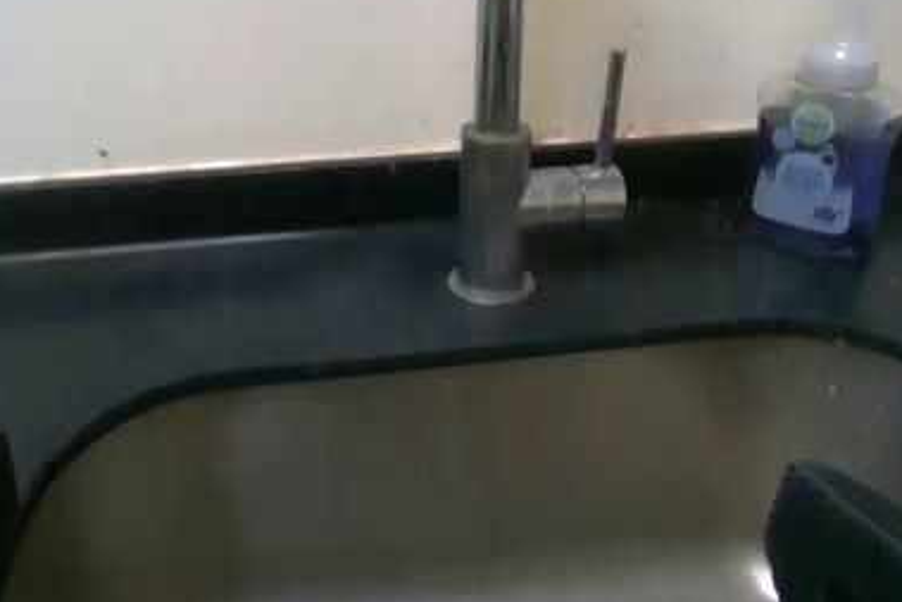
**Question:** The soap bottle at <822, 155>, left or right of the fingertips, and how much?
**Answer:** Right 193 mm.

**Question:** how far till the fingertips are even with the soap bottle at <822, 155>
**Answer:** 279 mm.

